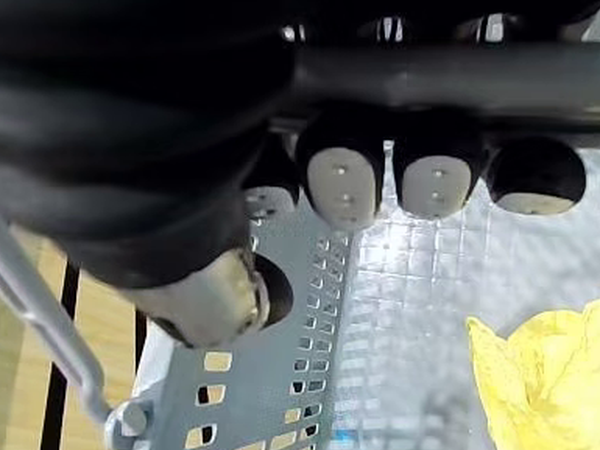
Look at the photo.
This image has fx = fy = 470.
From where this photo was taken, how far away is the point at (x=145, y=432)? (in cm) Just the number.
18.1
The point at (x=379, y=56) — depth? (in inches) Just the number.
3.2
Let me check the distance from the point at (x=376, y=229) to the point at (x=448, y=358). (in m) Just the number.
0.106
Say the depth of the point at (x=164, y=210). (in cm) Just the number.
6.4
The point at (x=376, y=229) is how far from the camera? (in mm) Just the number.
353
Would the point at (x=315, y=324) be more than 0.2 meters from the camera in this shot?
yes
